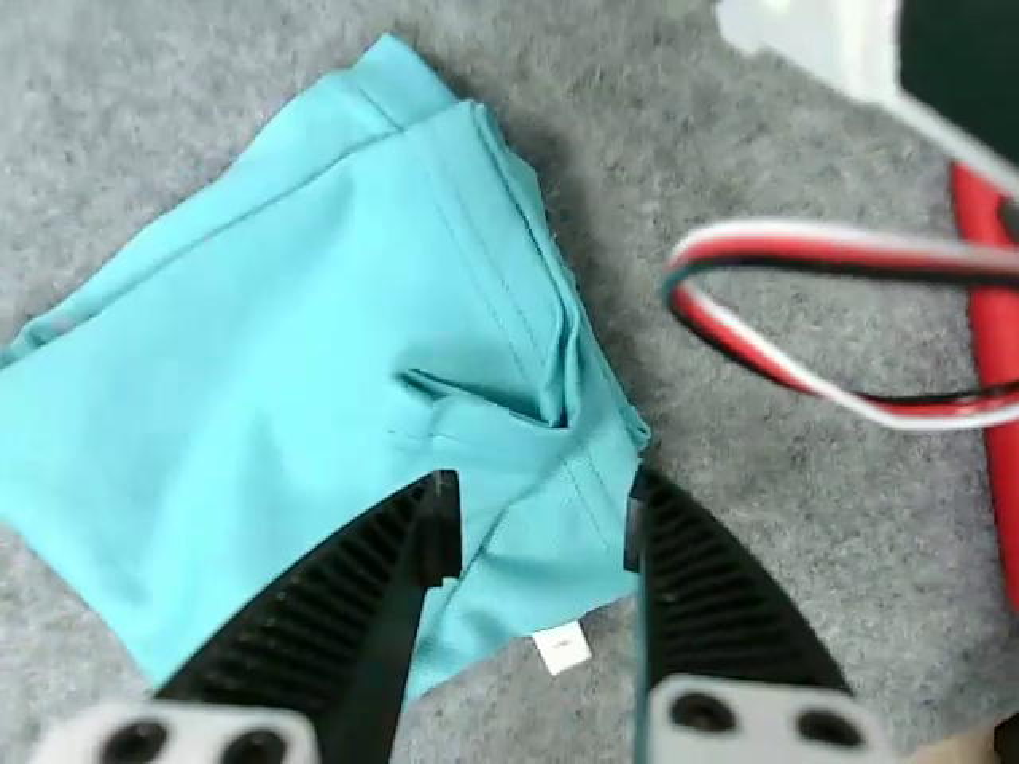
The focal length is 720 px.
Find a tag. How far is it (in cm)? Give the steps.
Position in the image: (559, 651)
Edge pixels: (542, 655), (585, 635)
Apparent size = sqrt((585 - 542)**2 + (655 - 635)**2) = 47 px
Physical size ~ 1.5 cm
Depth = focal length * physical size / apparent size = 720 * 1.5 / 47 = 23.0 cm
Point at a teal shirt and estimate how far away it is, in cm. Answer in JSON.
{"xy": [317, 398], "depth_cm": 21.0}
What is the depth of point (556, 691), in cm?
22.2
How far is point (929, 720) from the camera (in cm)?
21.8
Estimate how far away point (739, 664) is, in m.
0.08
